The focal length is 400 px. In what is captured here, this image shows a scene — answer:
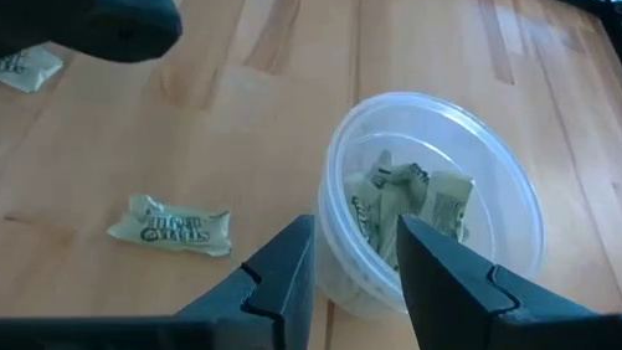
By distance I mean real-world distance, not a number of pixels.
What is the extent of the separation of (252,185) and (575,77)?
1.274 ft

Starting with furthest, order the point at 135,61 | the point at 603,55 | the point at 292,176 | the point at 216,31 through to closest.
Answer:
the point at 603,55 > the point at 216,31 > the point at 292,176 > the point at 135,61

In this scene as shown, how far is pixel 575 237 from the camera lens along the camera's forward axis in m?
0.305

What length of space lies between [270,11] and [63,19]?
19.5 cm

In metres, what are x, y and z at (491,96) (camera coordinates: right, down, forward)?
(0.164, -0.072, 0.360)

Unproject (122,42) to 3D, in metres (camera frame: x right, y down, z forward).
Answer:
(-0.081, -0.057, 0.175)

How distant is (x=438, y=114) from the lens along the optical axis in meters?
0.203

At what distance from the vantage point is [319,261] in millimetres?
215

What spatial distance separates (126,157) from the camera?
8.97 inches

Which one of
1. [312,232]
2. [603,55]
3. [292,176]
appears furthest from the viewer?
[603,55]

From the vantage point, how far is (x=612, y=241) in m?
0.316

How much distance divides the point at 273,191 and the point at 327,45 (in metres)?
0.145

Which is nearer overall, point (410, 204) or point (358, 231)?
point (358, 231)

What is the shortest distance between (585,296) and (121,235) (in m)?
0.304

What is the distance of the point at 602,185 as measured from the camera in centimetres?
34.7

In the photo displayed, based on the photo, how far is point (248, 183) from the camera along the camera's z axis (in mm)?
243

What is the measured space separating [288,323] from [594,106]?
464 millimetres

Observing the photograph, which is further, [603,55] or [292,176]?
[603,55]

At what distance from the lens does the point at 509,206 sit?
0.631 ft

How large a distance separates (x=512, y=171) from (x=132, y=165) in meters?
0.200

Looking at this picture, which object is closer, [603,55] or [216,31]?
[216,31]

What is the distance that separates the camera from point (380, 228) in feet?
0.624

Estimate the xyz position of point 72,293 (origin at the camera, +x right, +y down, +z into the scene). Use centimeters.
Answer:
(-10.8, 5.4, 18.8)
